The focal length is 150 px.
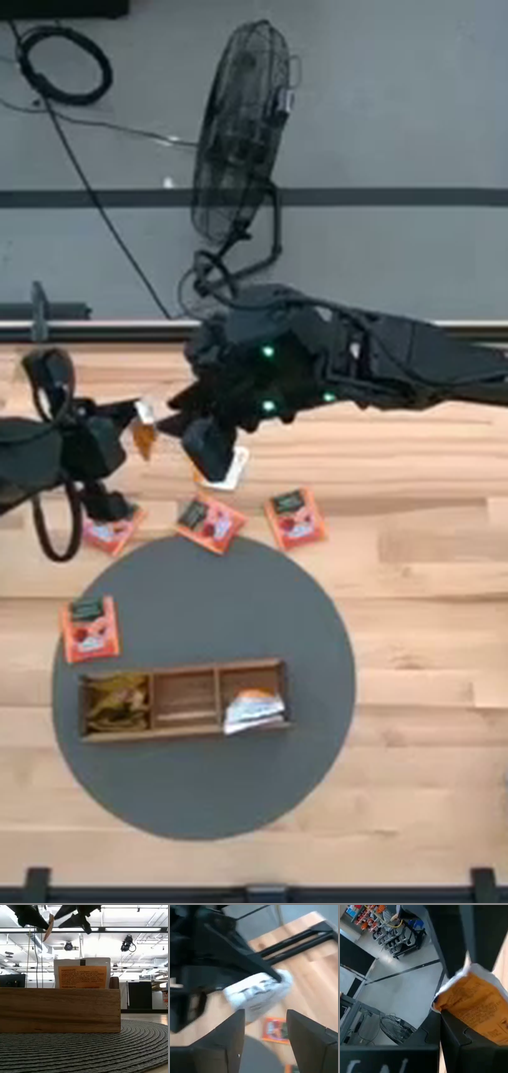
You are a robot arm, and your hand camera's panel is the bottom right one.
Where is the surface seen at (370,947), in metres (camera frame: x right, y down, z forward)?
(-1.639, -1.255, 4.617)

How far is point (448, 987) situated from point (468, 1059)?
53 millimetres

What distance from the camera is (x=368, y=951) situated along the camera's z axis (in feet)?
15.195

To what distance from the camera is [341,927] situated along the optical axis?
4.407m

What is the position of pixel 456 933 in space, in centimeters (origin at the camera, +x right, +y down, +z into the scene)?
(2.5, -4.4, 11.9)

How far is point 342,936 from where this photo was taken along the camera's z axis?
404.4cm

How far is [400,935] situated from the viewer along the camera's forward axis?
2920mm

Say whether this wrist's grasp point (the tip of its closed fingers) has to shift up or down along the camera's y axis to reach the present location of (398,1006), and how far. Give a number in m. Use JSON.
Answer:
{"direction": "down", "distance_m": 0.285}

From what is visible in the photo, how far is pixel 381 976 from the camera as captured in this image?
157.10 inches

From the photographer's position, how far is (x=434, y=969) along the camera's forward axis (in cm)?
235.3

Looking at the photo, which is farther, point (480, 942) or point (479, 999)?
point (479, 999)

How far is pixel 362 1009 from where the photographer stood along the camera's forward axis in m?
2.845

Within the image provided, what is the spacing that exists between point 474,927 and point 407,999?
2.433m

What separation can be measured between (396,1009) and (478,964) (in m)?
2.578

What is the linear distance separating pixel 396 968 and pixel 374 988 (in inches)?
35.58

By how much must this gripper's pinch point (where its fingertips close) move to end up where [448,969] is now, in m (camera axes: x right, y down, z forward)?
(0.006, -0.035, 0.004)

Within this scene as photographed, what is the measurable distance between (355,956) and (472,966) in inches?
182.35

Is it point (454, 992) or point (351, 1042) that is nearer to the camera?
point (454, 992)

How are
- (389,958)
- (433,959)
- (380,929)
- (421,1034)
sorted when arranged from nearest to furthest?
(421,1034) < (433,959) < (380,929) < (389,958)

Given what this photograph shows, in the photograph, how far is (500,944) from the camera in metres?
0.081

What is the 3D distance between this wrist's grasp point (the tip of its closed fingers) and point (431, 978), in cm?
217.0

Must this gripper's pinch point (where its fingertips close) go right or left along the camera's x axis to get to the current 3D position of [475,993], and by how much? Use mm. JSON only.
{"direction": "right", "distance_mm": 22}

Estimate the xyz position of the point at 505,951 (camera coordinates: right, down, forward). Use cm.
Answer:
(24.6, -11.6, 45.4)

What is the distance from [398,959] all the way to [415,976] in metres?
1.259

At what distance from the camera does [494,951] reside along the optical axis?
8.2 centimetres

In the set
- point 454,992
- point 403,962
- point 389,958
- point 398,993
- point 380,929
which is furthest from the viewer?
point 389,958
